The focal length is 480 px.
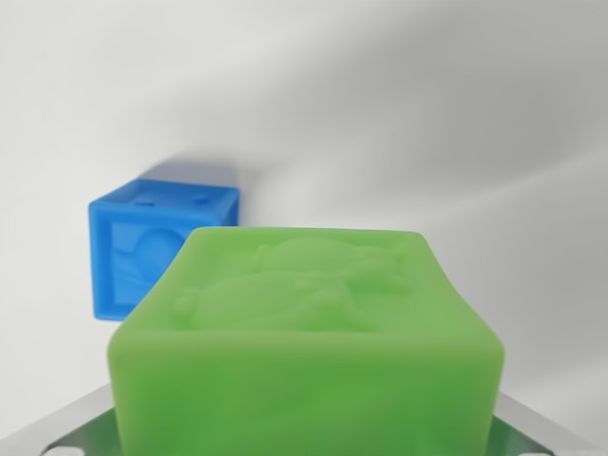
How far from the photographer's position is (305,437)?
7.4cm

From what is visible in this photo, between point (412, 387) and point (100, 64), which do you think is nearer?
point (412, 387)

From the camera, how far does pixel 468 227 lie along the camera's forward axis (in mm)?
255

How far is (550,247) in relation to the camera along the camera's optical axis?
10.14 inches

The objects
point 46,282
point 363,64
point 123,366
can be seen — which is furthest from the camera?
point 46,282

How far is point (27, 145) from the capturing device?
0.804 ft

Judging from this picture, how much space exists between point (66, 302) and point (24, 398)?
73 millimetres

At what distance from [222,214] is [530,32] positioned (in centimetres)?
16.5

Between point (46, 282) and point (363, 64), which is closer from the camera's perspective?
point (363, 64)

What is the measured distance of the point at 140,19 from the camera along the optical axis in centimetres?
22.7

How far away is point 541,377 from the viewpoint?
282 mm

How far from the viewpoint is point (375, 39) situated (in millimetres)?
228

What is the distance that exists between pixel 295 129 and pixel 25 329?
19.2 cm

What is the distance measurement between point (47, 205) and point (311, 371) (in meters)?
0.23

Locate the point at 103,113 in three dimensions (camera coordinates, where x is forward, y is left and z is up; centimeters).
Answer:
(24.0, 10.3, 5.7)

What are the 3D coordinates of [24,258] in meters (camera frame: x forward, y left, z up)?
(0.263, 0.156, -0.016)

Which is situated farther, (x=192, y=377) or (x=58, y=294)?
(x=58, y=294)

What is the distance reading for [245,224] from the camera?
0.839 feet

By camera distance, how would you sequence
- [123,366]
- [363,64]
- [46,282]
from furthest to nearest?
[46,282] > [363,64] > [123,366]

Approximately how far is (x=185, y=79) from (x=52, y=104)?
0.222 feet

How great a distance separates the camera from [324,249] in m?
0.10

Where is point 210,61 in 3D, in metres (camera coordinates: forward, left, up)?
(0.232, 0.049, 0.081)
